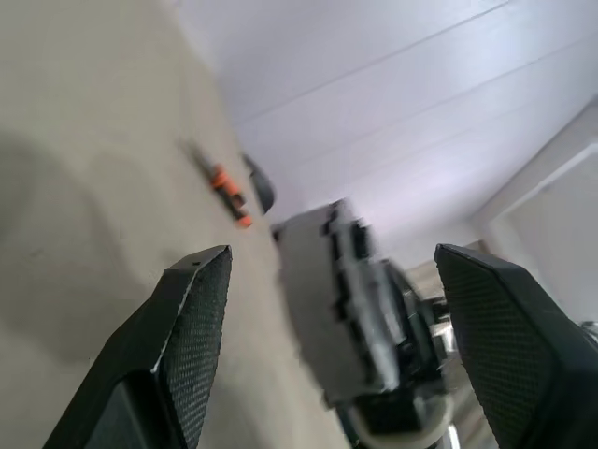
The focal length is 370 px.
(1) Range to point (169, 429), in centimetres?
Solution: 6 cm
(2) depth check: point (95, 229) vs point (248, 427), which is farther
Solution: Point (248, 427)
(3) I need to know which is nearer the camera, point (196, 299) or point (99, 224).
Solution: Point (196, 299)
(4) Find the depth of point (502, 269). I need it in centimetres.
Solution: 8 cm
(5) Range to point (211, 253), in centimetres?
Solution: 10 cm
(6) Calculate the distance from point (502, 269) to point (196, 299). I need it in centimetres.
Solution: 6 cm
